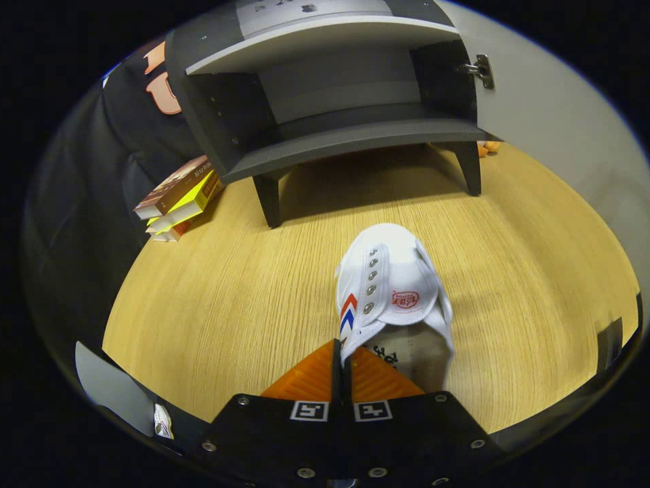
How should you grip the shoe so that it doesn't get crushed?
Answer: Gently, by one side wall near the opening.
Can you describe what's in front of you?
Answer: A white shoe with red and blue stripes sits on a wood-grain surface, just ahead of my orange-tipped gripper. Behind it is a dark, open-fronted cabinet on short legs, with an empty shelf space. A small stack of books lies to the left, next to some black fabric.
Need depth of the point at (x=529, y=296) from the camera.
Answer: ~15.9 centimeters
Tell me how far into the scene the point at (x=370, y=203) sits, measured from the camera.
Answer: ~32.8 centimeters
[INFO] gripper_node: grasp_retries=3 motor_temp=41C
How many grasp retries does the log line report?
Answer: 3 retries
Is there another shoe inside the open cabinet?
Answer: No, the cabinet looks empty.
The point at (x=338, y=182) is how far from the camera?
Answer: ~39.3 centimeters
